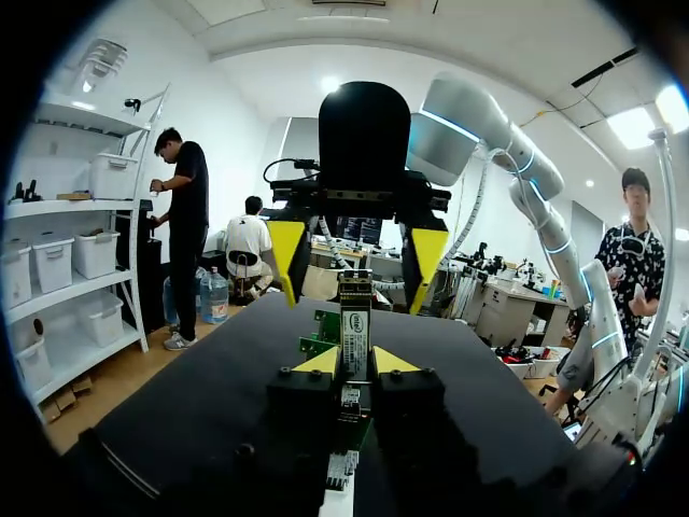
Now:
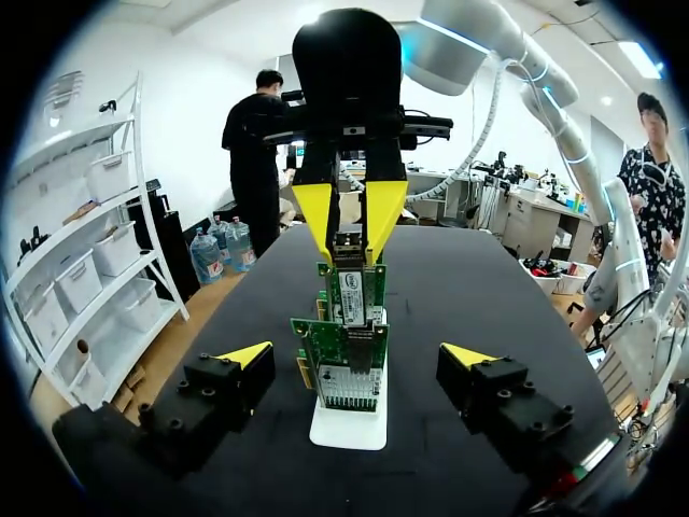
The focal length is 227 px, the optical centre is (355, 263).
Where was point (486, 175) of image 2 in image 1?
[464, 265]
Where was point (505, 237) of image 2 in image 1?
[478, 327]
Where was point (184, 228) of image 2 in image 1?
[163, 261]
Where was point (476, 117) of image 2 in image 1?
[462, 207]
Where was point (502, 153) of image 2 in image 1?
[483, 244]
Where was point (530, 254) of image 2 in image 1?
[502, 343]
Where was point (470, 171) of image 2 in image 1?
[450, 262]
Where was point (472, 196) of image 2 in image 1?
[448, 286]
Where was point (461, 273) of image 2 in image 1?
[435, 361]
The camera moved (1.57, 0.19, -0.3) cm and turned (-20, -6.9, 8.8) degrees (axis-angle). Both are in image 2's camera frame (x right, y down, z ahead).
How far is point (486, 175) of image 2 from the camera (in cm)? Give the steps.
In image 1: (464, 265)
Lens distortion: too large to triangulate
Depth ≈ 219.7 cm
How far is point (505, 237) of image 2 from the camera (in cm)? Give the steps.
In image 1: (478, 327)
Lens distortion: too large to triangulate
Depth ≈ 185.7 cm
